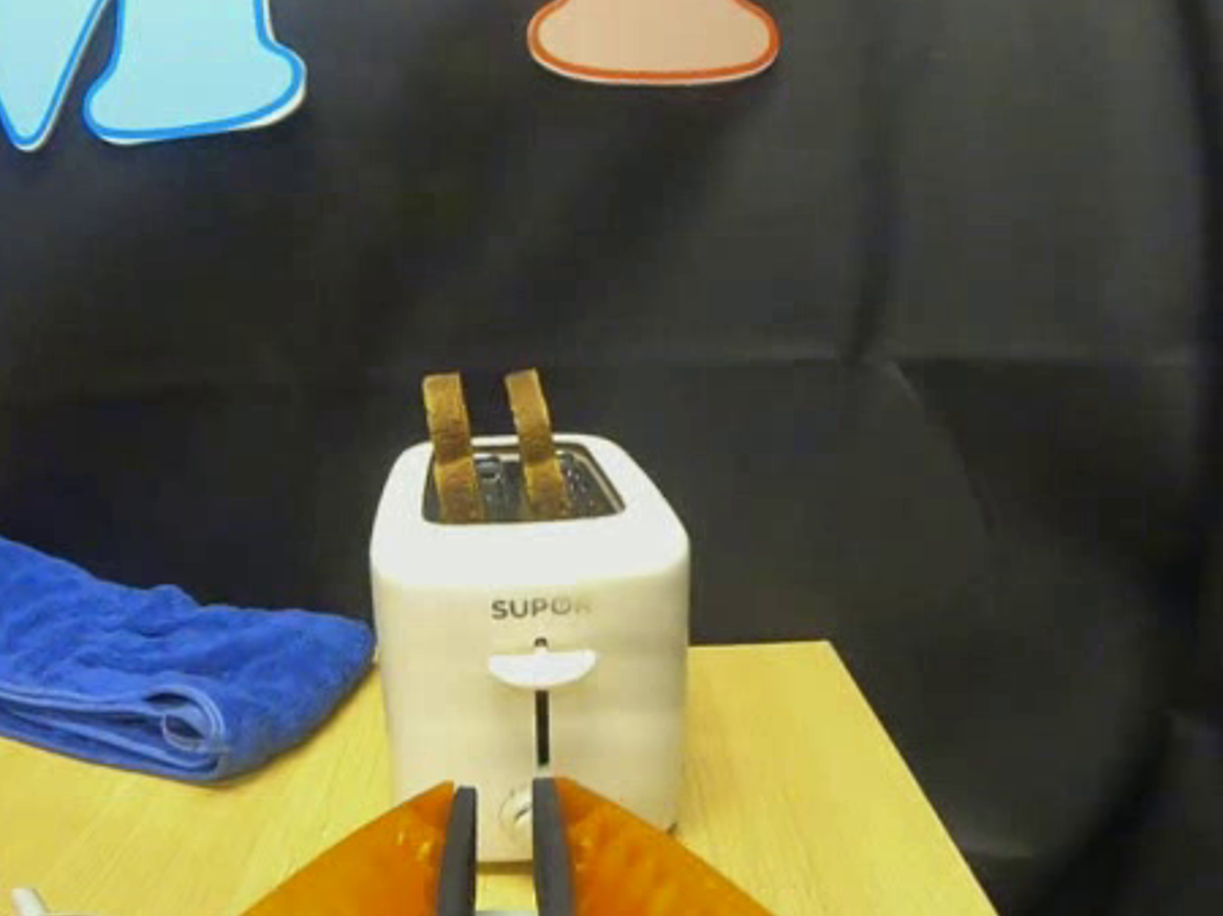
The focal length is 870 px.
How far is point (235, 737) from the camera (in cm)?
38.3
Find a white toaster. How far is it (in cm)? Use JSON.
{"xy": [520, 602], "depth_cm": 29.5}
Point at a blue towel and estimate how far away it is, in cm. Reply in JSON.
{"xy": [131, 678], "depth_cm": 44.4}
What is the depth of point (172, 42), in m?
0.47
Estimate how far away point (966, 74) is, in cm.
45.3
